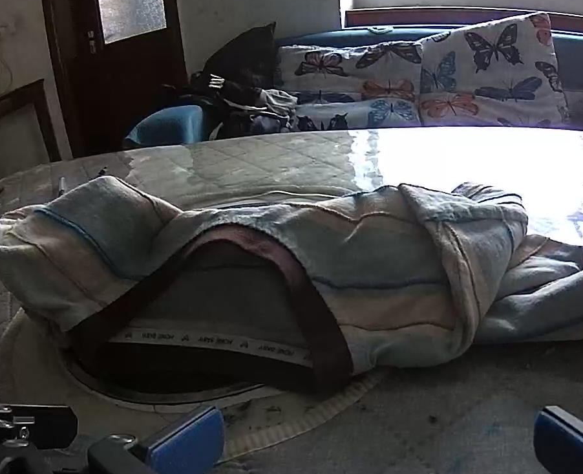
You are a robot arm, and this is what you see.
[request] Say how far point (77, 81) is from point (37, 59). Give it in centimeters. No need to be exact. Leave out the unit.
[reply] 30
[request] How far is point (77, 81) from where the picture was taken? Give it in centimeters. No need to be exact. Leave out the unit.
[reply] 258
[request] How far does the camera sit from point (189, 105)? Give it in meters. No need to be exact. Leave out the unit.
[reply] 1.63
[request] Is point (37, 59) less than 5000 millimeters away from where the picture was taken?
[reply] Yep.
